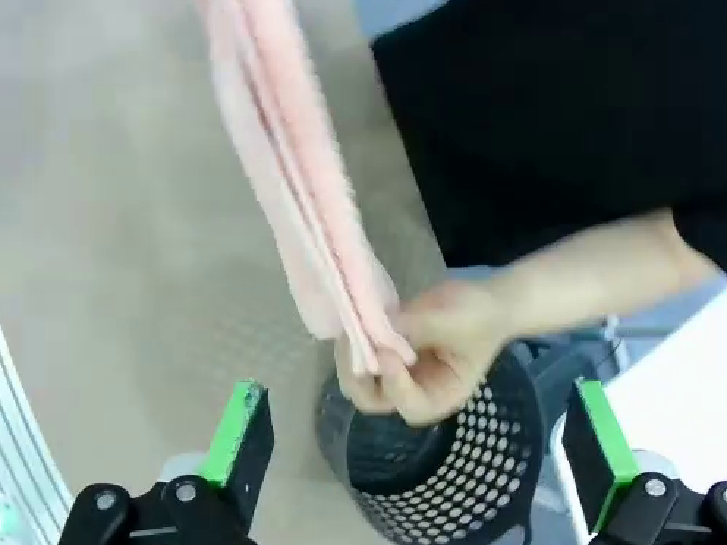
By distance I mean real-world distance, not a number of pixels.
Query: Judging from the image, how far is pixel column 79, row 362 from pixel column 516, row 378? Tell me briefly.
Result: Close to 52.3 centimeters.
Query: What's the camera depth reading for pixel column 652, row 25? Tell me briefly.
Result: I'd estimate 39.2 centimeters.
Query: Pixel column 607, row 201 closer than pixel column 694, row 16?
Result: No.
